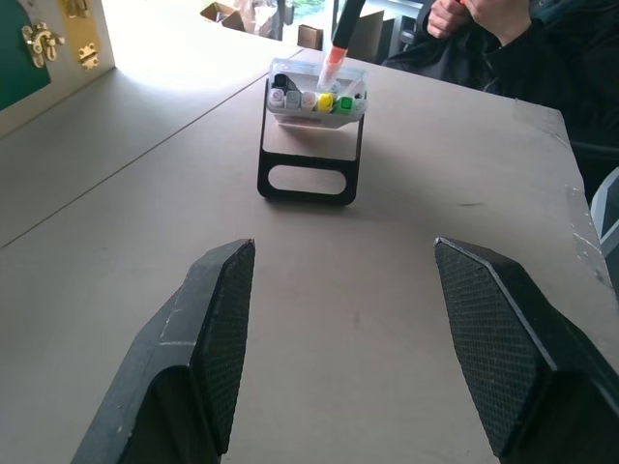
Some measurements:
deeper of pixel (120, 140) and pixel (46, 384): Pixel (120, 140)
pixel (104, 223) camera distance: 26 cm
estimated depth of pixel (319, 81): 27 cm
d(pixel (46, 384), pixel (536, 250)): 32 cm
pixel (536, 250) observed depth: 29 cm
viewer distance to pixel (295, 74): 28 cm
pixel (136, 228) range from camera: 26 cm
